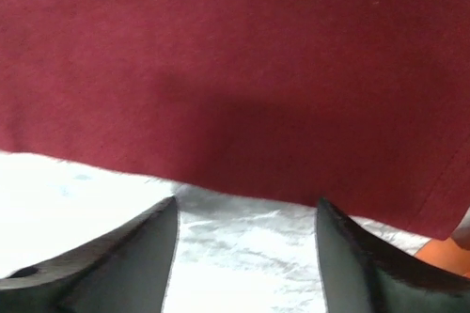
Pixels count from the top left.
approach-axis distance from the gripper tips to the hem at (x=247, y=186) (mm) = 6
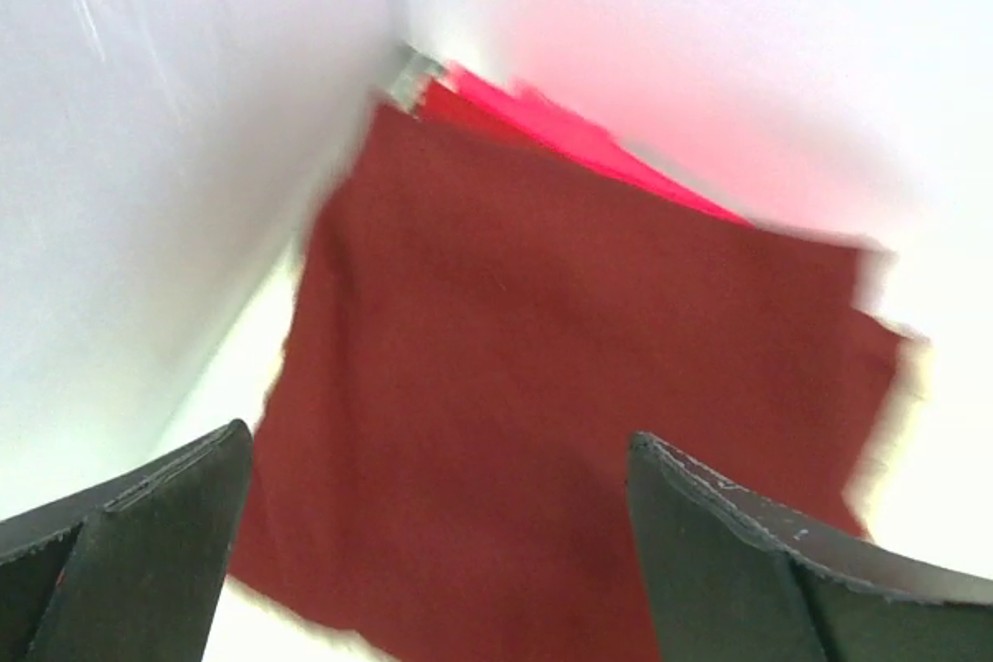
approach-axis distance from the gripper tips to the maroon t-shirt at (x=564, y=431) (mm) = 80
